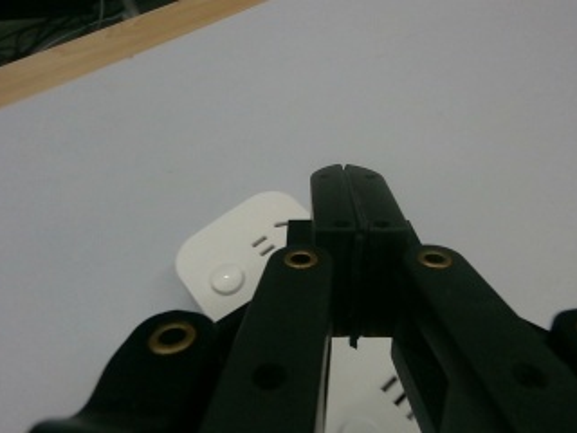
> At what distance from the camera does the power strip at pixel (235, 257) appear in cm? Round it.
18 centimeters
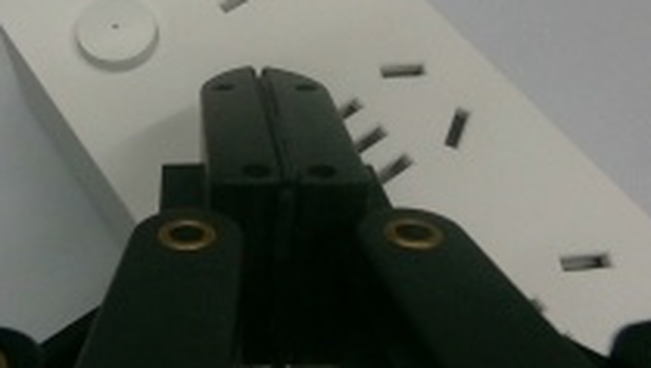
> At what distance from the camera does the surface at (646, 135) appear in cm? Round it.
16 centimeters
